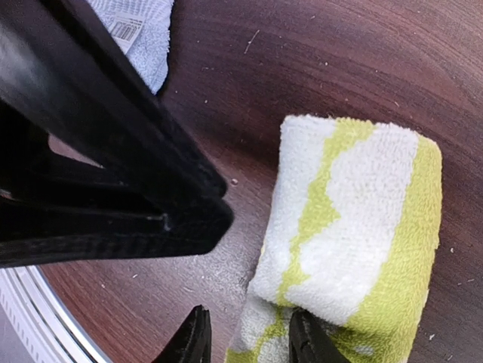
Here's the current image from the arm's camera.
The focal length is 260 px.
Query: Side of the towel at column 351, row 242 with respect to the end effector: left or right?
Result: right
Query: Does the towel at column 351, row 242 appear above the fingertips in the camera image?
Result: yes
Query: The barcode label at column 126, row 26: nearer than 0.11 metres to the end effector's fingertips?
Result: no
